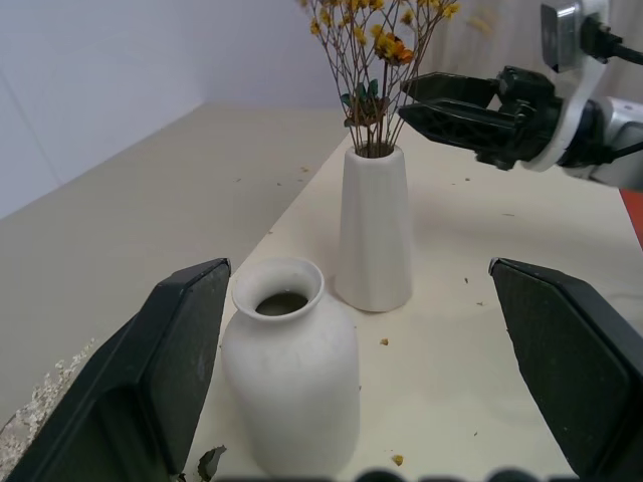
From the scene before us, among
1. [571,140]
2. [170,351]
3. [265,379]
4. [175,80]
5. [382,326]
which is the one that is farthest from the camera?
[175,80]

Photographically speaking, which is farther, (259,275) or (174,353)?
(259,275)

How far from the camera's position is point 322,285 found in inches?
7.85

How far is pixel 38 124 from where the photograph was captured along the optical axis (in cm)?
57.9

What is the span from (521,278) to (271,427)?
0.556 feet

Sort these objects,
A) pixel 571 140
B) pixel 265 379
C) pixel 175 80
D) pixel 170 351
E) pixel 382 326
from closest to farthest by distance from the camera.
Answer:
pixel 170 351, pixel 265 379, pixel 571 140, pixel 382 326, pixel 175 80

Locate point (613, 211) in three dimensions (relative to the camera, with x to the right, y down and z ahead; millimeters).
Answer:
(338, -36, 451)

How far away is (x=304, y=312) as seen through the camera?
7.65 inches

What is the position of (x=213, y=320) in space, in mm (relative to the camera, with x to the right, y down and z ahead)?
(-24, 18, 89)

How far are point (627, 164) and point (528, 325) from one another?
0.910 feet

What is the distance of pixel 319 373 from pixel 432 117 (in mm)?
185

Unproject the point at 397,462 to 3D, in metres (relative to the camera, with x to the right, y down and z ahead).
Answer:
(0.050, 0.143, 0.255)

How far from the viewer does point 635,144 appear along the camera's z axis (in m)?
0.274

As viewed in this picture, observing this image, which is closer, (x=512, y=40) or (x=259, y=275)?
(x=259, y=275)

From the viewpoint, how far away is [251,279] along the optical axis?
0.213m

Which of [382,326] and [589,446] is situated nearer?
[589,446]

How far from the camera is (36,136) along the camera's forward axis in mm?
580

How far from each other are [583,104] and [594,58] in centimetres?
3.1

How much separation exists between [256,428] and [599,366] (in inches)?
7.51

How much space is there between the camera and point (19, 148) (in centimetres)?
56.1

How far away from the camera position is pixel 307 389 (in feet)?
0.662

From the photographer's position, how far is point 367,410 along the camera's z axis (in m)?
0.285

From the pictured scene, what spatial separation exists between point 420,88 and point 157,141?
62.4cm
